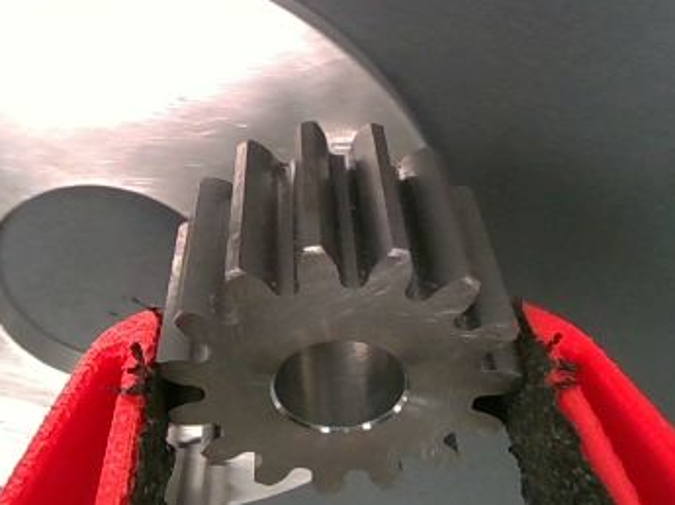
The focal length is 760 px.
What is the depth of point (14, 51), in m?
0.127
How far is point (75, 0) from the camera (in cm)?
12.3
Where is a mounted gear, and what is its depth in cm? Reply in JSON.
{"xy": [337, 304], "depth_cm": 8.0}
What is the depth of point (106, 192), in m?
0.147
